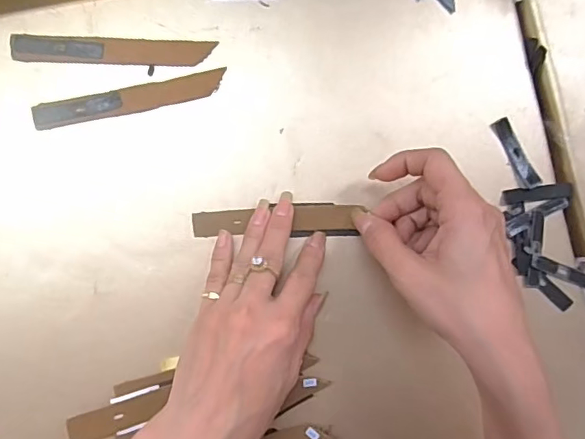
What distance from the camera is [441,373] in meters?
0.352

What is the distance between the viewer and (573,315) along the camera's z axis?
1.207 ft

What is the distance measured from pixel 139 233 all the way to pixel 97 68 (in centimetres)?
10.9

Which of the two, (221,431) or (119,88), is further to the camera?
(119,88)

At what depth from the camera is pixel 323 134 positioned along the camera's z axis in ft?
1.133

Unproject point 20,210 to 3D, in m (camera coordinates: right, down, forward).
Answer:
(-0.172, -0.006, 0.319)

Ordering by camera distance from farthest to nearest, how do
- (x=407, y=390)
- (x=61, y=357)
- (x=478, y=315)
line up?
(x=407, y=390) → (x=61, y=357) → (x=478, y=315)

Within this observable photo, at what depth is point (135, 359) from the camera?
1.060ft

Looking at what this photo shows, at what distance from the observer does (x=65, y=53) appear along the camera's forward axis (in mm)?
323

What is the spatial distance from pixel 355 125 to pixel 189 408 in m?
0.207

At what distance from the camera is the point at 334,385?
0.344 m

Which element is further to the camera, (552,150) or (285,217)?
(552,150)

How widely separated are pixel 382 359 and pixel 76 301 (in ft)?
0.674

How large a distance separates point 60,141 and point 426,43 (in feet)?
0.837

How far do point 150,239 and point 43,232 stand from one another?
6.7 centimetres

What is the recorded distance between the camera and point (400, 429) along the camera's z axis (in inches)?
13.71

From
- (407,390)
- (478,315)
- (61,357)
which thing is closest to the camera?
(478,315)

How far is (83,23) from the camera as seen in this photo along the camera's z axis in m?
0.323

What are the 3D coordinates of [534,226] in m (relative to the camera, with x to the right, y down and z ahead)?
(0.169, 0.005, 0.362)

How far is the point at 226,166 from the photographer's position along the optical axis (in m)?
0.337

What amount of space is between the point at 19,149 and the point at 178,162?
9.9 cm

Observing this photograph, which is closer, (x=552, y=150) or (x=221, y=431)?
(x=221, y=431)

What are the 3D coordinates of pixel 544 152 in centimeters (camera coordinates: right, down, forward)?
(17.9, -4.8, 36.7)
